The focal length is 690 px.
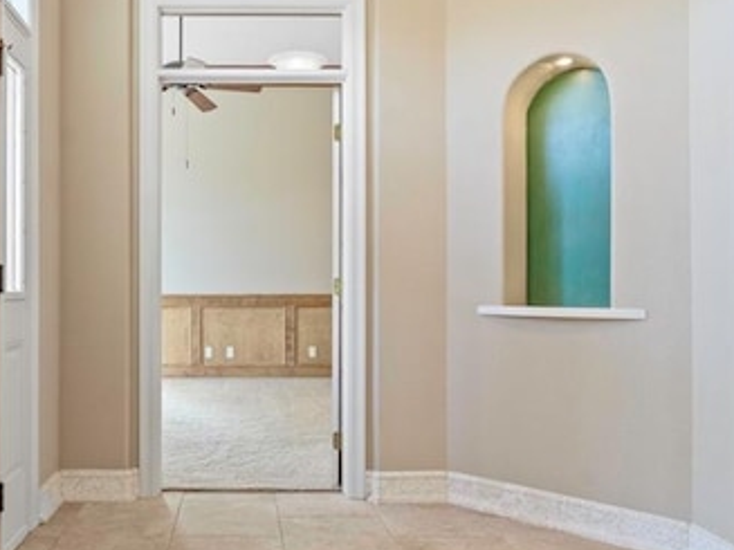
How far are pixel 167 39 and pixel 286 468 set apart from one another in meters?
2.67

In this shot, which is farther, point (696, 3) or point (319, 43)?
point (319, 43)

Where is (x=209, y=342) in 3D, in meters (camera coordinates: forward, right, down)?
(7.85, -1.87, 0.79)

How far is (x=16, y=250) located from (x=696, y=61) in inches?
112

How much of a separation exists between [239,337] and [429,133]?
16.2 ft

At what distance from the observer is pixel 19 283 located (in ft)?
8.91

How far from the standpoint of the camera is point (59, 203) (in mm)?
3208

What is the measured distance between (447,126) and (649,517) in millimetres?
1971

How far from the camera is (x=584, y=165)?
3431 millimetres

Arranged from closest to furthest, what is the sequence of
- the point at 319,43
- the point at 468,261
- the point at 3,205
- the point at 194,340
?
the point at 3,205, the point at 468,261, the point at 319,43, the point at 194,340

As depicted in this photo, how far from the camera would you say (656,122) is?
3117 millimetres

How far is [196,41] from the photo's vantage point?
15.0 ft

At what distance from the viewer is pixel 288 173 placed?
8.31 metres

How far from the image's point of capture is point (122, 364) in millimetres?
3307

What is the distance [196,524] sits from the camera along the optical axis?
3.03m

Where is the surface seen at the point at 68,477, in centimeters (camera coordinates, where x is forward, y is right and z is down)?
(323, -150, 102)

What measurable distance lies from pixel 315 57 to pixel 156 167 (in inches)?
48.2

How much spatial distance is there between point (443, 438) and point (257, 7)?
2.39m

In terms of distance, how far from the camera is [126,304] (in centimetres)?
332

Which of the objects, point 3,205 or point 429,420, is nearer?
point 3,205

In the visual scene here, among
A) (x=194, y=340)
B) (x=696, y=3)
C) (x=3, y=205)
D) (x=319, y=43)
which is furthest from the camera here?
(x=194, y=340)

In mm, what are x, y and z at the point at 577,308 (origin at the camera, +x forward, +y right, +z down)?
(3332, 919, 155)

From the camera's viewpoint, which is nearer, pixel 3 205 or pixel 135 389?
pixel 3 205
